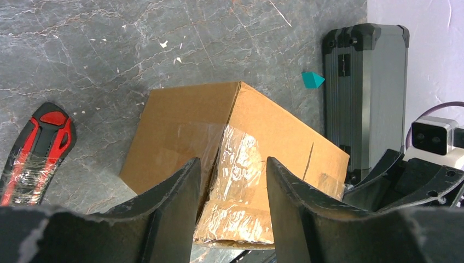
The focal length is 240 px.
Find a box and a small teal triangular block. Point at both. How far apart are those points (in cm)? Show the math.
Box: pixel (216, 123), depth ≈ 16.9 cm
Small teal triangular block: pixel (313, 79), depth ≈ 45.9 cm
Difference across the image ≈ 19.0 cm
Depth difference = 45.9 - 16.9 = 29.0 cm
Total distance = √(difference across the image² + depth difference²) = √(19.0² + 29.0²) = 34.7 cm
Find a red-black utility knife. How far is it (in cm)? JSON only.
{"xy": [45, 141], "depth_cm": 20.9}
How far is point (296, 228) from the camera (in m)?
0.07
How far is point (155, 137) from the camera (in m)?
0.23
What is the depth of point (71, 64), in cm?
22.8
